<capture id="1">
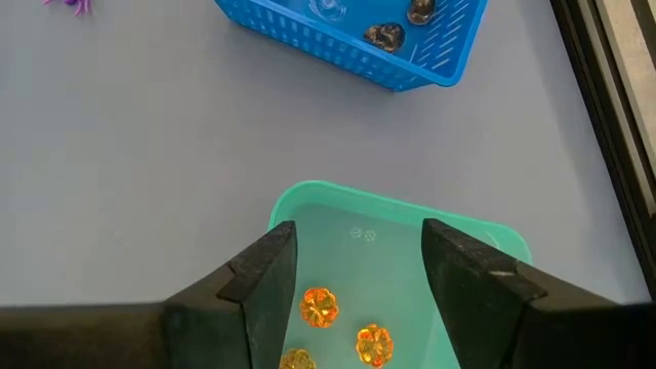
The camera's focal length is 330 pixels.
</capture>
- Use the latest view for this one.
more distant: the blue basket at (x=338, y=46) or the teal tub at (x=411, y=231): teal tub
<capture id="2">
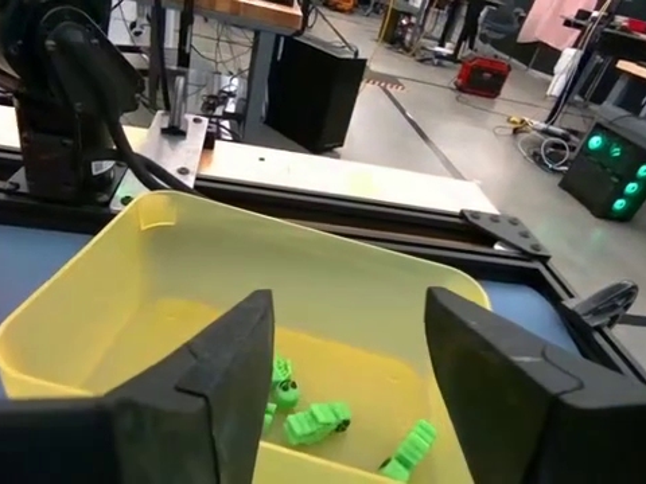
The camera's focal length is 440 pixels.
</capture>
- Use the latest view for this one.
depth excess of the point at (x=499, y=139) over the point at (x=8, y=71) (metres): 3.62
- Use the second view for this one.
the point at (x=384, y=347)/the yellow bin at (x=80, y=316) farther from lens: point at (x=384, y=347)
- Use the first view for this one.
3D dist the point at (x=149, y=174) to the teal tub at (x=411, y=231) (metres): 0.17
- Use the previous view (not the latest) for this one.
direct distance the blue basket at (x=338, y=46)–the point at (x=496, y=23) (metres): 0.14
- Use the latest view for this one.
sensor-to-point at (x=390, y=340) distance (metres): 0.26
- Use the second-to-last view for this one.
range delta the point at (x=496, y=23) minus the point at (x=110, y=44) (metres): 0.03
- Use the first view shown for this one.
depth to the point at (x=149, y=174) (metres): 0.20
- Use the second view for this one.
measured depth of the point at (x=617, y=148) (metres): 2.97
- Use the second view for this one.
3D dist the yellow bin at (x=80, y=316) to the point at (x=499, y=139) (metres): 4.12
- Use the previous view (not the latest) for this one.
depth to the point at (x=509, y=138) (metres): 0.23
